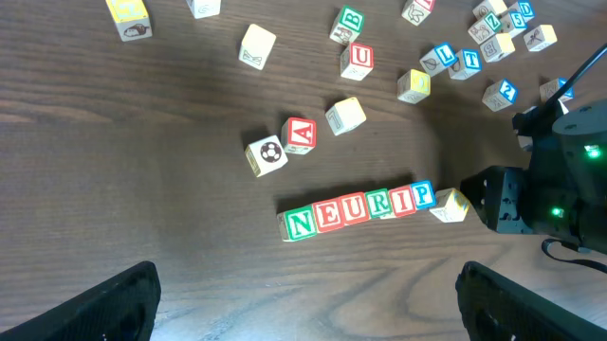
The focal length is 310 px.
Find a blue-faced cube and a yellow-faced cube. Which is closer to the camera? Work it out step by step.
Blue-faced cube: pixel (467, 67), depth ~ 42.4 cm
Yellow-faced cube: pixel (413, 81), depth ~ 38.5 cm
Comparison: 38.5 < 42.4
Closer: yellow-faced cube
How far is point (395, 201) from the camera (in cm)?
33.9
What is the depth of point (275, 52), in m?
0.36
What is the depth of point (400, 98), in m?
0.41
